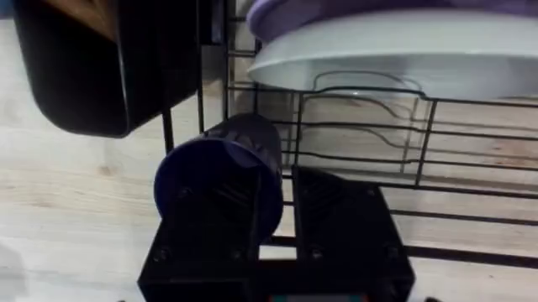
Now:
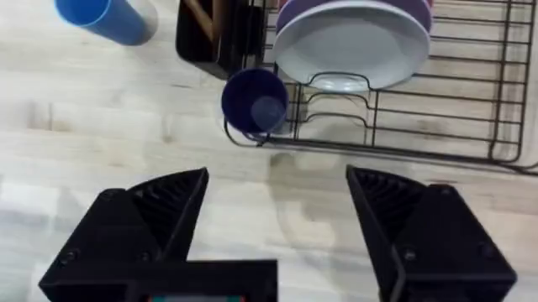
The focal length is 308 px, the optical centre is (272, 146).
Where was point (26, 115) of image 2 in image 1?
out of view
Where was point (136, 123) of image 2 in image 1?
[51, 149]
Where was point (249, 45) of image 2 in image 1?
[204, 32]
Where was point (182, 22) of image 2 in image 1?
[37, 38]
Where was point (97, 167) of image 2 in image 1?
[16, 207]
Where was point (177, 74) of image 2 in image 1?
hidden
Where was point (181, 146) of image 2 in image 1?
[126, 179]
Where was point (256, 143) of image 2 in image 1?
hidden
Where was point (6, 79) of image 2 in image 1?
out of view
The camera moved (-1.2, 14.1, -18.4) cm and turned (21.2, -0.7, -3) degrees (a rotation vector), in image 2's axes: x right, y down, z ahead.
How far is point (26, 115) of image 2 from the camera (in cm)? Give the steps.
Match in image 1: out of view, so can't triangulate
Depth ≈ 50.0 cm
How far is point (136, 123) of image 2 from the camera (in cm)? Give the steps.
Match in image 1: (51, 149)
Lens distortion: small
Corrected for the turn = (51, 149) rotated by (-21.2, 0.7, 3) degrees = (39, 256)
Disparity in y = 256 − 123 = 133 px
Pixels from centre = 256 − 146 = 110 px
Depth = (focal length × move down − pixels from centre × move ahead) / disparity = (308 × 14.1 − 110 × (-18.4)) / 133 = (4342.8 − (-2024)) / 133 = 6366.8 / 133 = 47.9 cm
